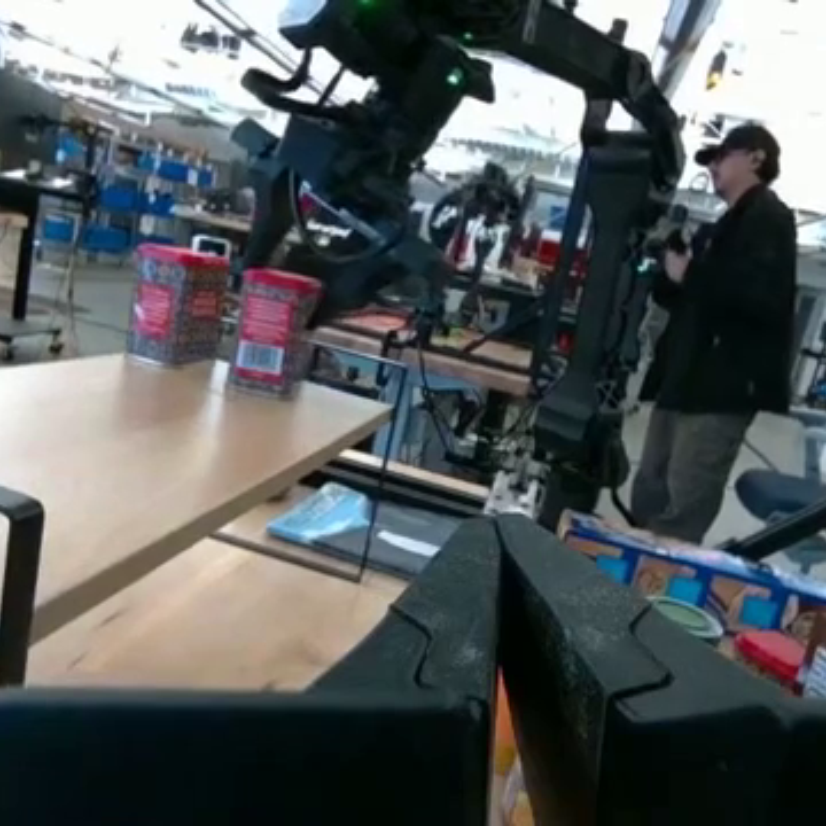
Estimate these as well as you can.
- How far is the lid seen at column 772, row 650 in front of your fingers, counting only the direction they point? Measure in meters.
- 0.274 m
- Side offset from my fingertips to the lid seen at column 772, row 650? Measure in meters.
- Right 0.202 m
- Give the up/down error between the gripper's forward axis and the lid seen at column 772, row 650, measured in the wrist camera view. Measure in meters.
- Down 0.227 m
